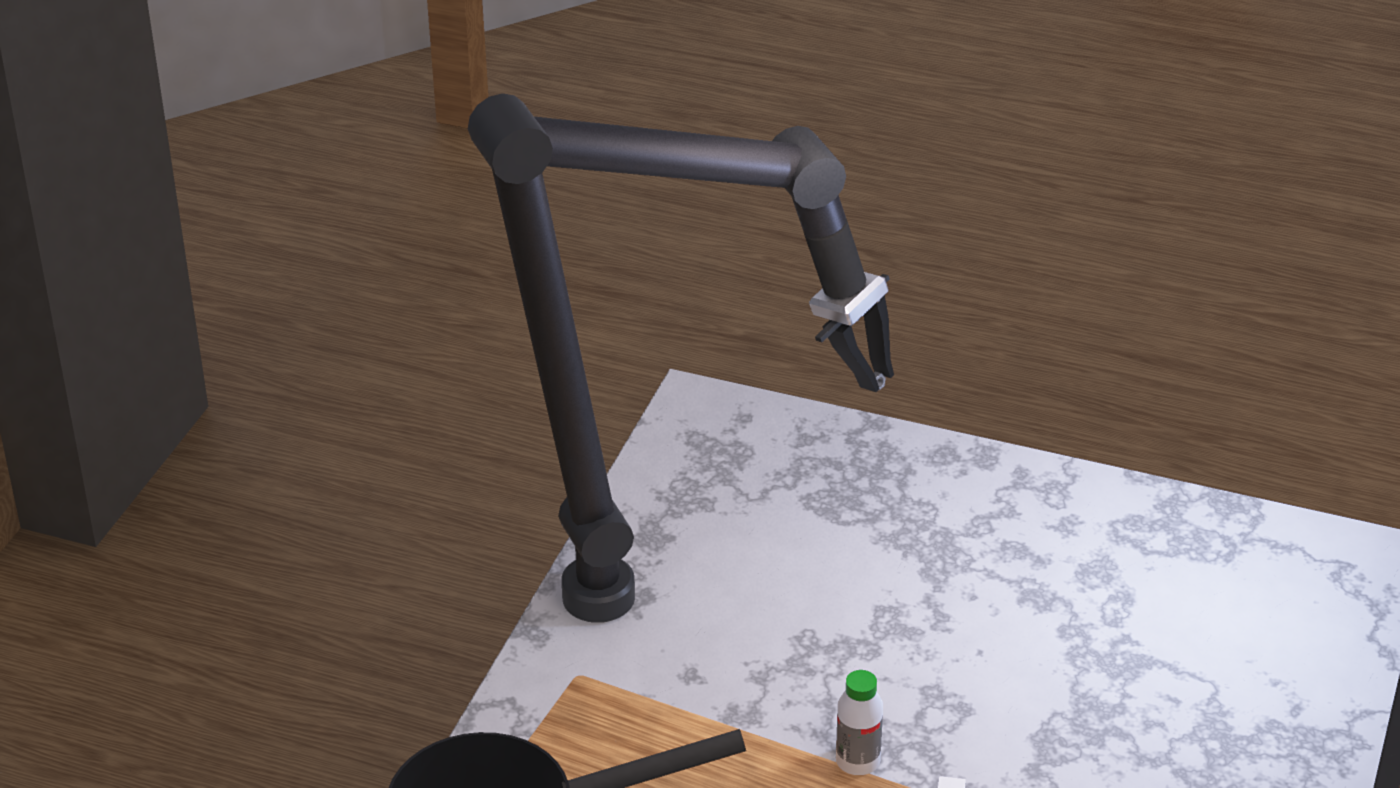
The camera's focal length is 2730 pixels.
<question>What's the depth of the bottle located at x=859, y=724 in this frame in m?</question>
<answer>2.61 m</answer>
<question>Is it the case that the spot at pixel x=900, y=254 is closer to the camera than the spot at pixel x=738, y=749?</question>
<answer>No</answer>
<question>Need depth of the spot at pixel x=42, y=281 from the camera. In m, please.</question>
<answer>3.69 m</answer>
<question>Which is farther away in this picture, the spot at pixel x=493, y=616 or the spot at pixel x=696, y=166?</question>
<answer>The spot at pixel x=493, y=616</answer>
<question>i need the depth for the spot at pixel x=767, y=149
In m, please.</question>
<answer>2.63 m</answer>
